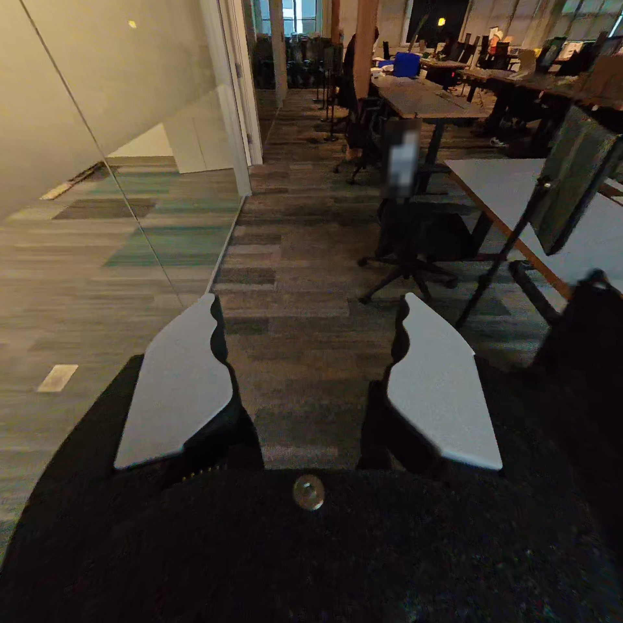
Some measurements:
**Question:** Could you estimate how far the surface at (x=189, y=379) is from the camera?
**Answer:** Around 7.6 centimeters.

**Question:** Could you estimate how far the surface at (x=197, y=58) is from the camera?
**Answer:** Around 170.4 centimeters.

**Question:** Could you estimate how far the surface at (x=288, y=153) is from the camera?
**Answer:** Around 385.2 centimeters.

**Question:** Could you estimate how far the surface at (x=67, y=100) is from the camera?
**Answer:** Around 75.9 centimeters.

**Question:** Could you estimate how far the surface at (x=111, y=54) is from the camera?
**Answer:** Around 92.8 centimeters.

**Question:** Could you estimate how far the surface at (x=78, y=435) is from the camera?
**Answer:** Around 6.2 centimeters.

